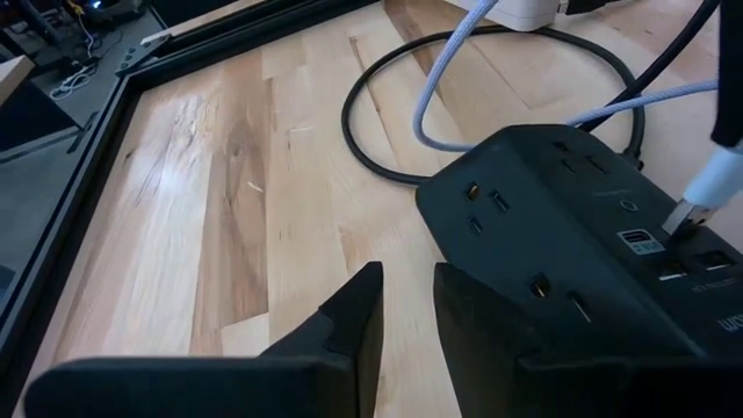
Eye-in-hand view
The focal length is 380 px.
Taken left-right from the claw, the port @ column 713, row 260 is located 8.8 centimetres to the right.
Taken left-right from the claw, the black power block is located 4.4 centimetres to the right.
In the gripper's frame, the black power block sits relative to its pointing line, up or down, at 1.4 centimetres up.
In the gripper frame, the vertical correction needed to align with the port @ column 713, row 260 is 0.6 centimetres up.
